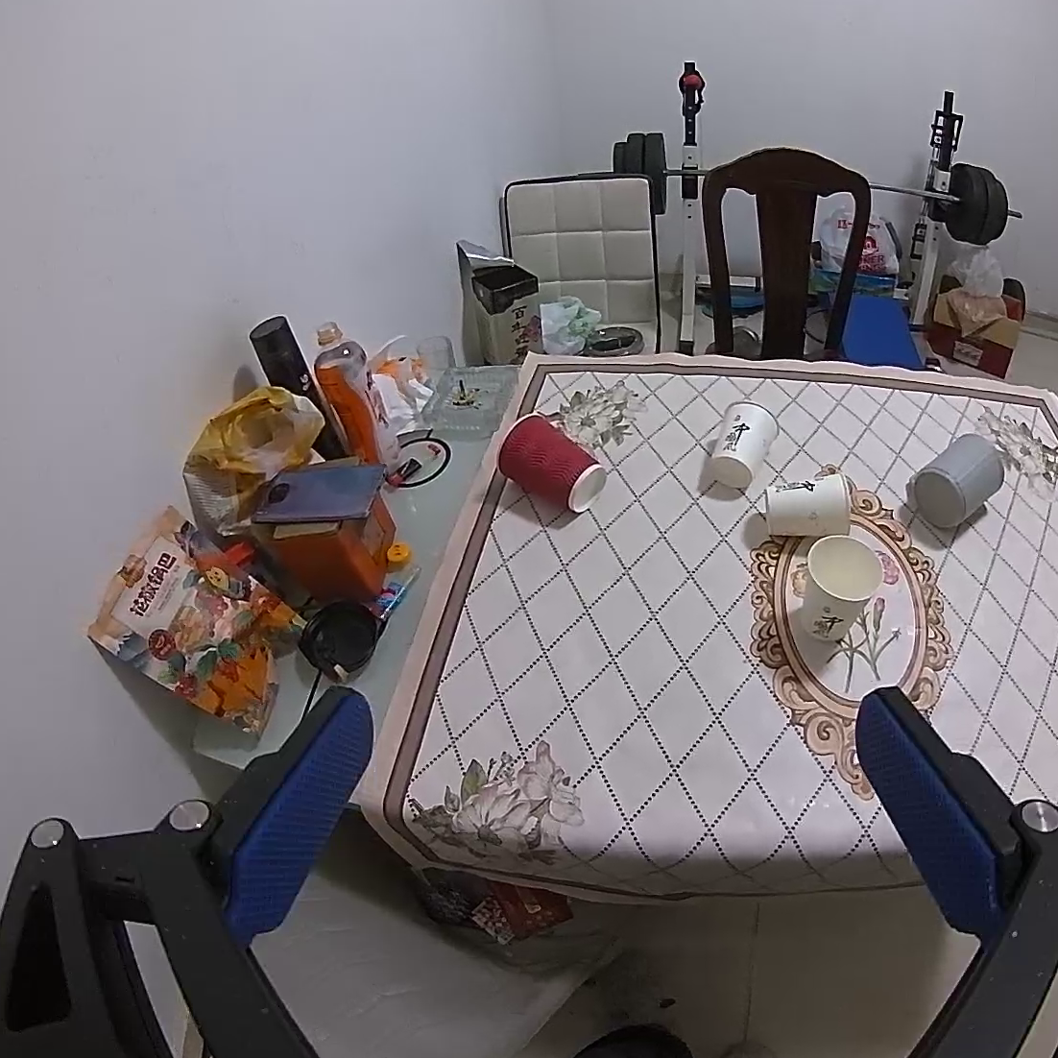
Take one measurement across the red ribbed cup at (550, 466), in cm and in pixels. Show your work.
Real size: about 8.2 cm
Edges: (531, 495), (571, 437)
Size in the image = sqrt((571 - 531)^2 + (495 - 437)^2) = 70 px
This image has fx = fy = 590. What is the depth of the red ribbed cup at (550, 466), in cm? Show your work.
Depth = focal length * real size / size in the image = 590 * 8.2 / 70 = 69.1 cm
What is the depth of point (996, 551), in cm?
59.6
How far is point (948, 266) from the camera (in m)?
2.004
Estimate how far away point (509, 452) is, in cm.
67.2
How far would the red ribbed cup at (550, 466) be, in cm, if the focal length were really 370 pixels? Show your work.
Depth = focal length * real size / size in the image = 370 * 8.2 / 70 = 43.3 cm
